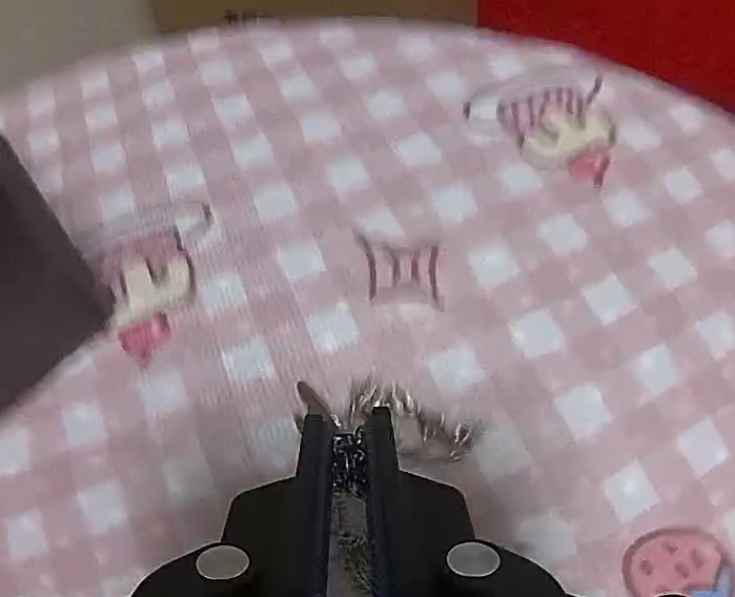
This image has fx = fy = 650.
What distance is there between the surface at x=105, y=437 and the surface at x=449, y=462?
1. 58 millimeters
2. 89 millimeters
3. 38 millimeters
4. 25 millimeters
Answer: 2.
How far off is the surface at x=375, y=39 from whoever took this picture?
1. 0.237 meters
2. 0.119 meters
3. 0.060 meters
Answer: 1.
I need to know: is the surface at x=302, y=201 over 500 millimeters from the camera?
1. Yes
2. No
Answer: 2.
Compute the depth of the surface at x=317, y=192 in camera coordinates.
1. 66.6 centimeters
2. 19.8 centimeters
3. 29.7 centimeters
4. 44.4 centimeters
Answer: 2.
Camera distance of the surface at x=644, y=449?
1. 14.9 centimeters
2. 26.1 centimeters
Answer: 1.
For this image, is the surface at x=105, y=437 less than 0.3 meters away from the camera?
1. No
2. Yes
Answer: 2.
